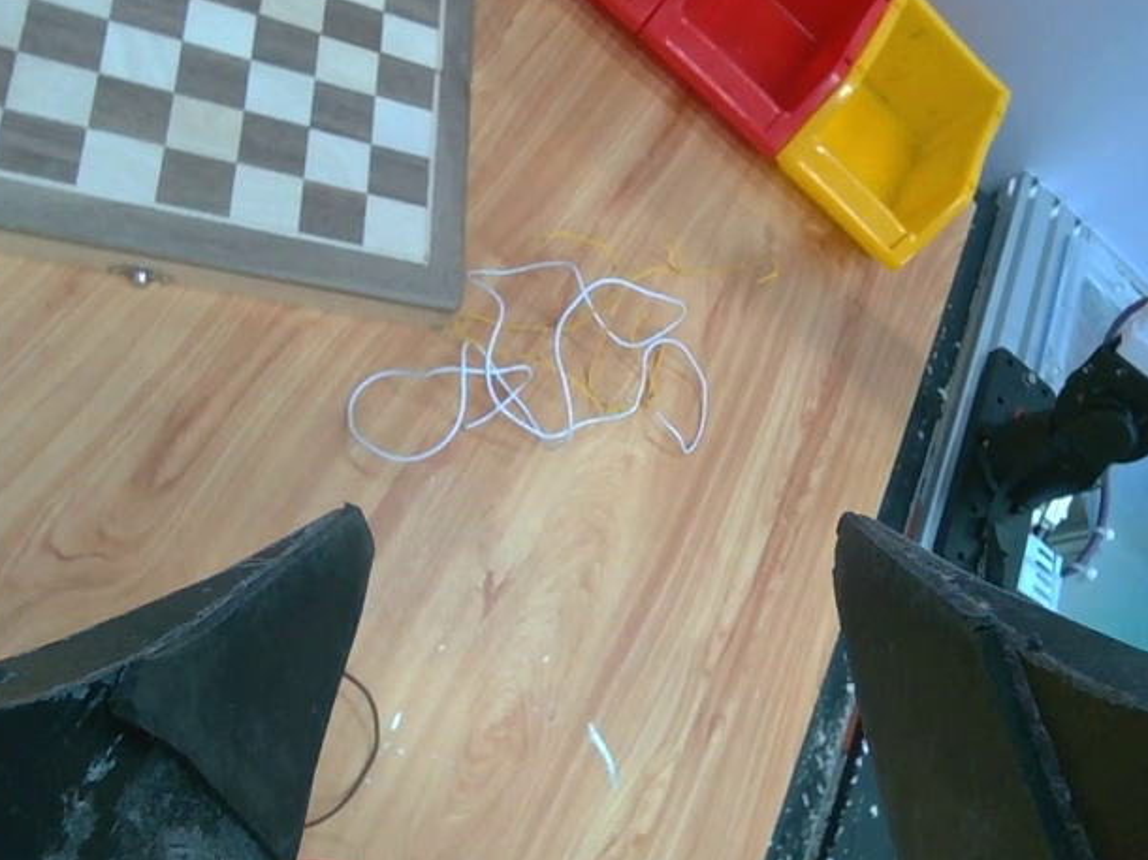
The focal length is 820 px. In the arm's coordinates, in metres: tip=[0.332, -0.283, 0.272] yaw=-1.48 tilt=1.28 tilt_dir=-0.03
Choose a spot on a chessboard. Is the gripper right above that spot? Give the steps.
Chessboard: at (200, 125)
Spot straight below the gripper: (373, 656)
Offset right in the picture: about -0.113 m
Offset up in the picture: about 0.234 m
Picture right, in the arm's axes = (cos(yaw), sin(yaw)) = (cos(-1.48), sin(-1.48)) = (0.091, -0.996)
Picture up, in the arm's axes = (-sin(yaw), cos(yaw)) = (0.996, 0.091)
Move = offset right * picture right + offset up * picture up = -0.113 * (0.091, -0.996) + 0.234 * (0.996, 0.091) = (0.223, 0.134) m
Goal = tip + move = (0.332, -0.283) + (0.223, 0.134) = (0.555, -0.149) m
Length of the move = sqrt(0.223^2 + 0.134^2) = 0.260 m
Lined up (within 0.02 m)? 0.260 >= 0.02, so no
